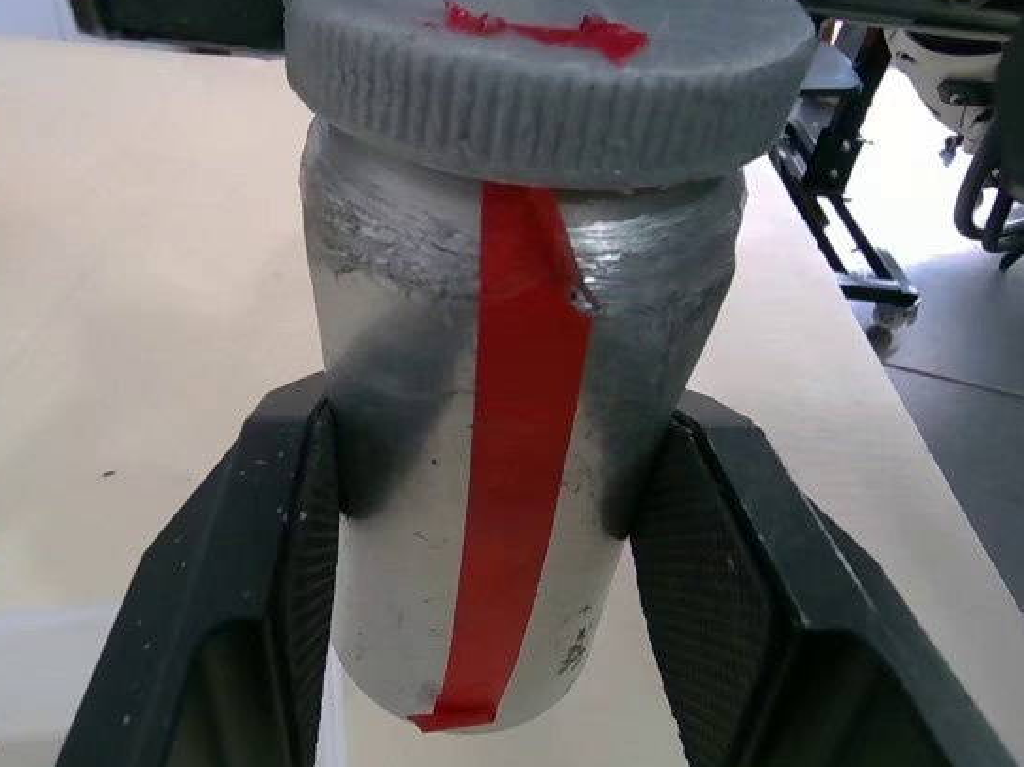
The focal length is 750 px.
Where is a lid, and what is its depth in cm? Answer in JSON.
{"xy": [485, 51], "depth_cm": 5.6}
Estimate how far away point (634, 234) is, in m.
0.06
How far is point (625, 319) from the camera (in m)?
0.07
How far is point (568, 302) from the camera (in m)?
0.06
